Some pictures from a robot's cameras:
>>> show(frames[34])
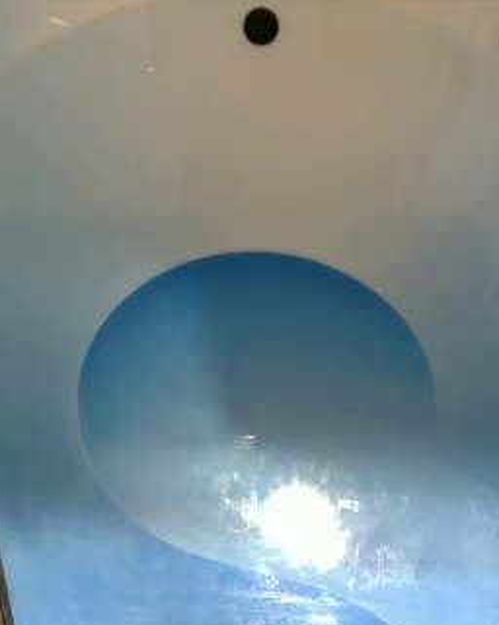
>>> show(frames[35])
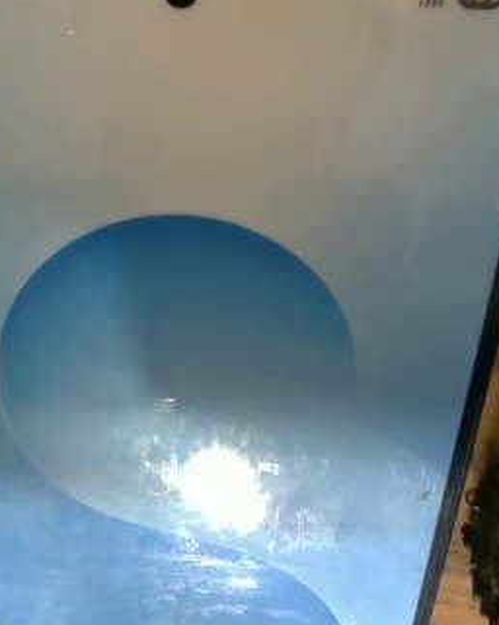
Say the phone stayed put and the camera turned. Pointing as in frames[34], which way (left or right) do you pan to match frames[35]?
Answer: right
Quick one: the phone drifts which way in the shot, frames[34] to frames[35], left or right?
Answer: left
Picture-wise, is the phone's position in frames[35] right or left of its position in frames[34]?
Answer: left
